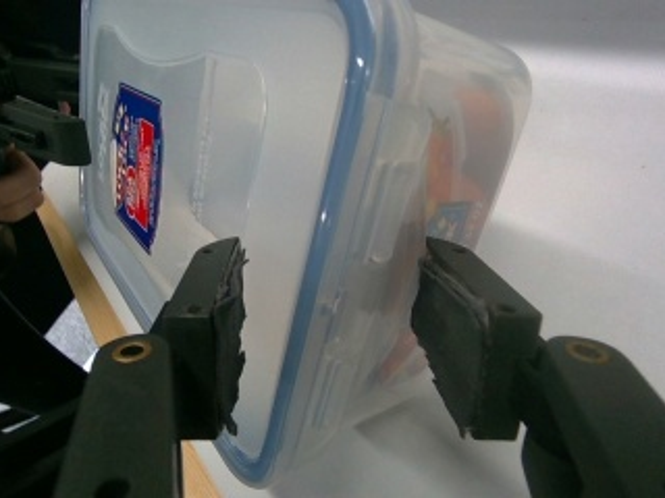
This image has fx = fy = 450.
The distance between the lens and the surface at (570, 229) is 0.16 m.
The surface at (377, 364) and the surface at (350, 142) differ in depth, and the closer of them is the surface at (350, 142).
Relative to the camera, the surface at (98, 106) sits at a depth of 0.22 m.
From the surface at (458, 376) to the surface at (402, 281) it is 0.03 m.
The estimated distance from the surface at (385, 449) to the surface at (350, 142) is 0.12 m.
